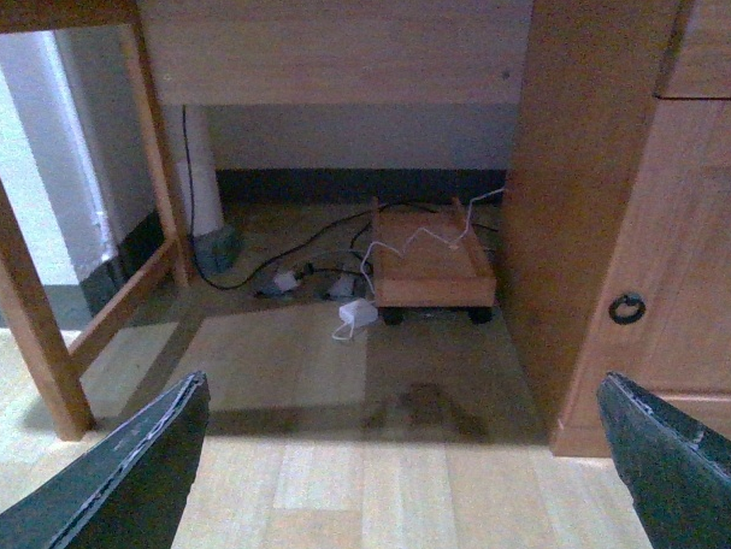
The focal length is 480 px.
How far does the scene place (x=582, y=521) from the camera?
0.630m

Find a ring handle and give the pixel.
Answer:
(625,307)

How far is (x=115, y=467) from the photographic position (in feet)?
0.229

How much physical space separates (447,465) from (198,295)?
2.176 feet

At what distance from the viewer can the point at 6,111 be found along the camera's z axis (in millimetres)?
817

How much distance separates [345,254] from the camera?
1271 millimetres

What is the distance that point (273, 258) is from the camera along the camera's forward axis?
1245mm

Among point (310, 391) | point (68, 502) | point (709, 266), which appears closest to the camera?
point (68, 502)

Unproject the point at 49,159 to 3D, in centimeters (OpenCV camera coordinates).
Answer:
(-59.4, -21.6, 89.1)

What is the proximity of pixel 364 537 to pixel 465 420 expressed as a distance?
0.852ft

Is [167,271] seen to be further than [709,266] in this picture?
Yes

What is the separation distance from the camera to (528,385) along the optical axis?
0.842 m

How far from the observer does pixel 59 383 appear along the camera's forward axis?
71.4 centimetres

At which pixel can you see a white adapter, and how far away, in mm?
(355, 314), 1002 mm

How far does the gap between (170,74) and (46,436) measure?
68.7 centimetres

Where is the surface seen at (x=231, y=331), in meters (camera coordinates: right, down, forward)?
(-0.272, 0.117, 0.972)

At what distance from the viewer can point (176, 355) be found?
914mm

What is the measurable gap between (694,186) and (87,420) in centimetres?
90.6

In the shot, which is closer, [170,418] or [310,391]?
[170,418]
